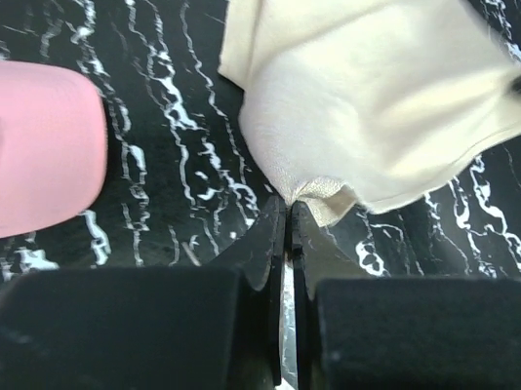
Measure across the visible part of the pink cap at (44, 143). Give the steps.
Real size: about 14.7 cm
Edges: (44, 65), (44, 227)
Size in pixels = 227 - 65 = 162 px
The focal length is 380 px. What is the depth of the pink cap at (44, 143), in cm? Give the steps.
Distance from the camera = focal length * real size / size in pixels = 380 * 14.7 / 162 = 34.5 cm
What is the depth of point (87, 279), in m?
0.034
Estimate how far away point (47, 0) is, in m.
0.380
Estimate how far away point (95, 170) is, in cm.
33.3
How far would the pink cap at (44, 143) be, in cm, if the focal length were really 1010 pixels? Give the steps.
Distance from the camera = focal length * real size / size in pixels = 1010 * 14.7 / 162 = 91.6 cm
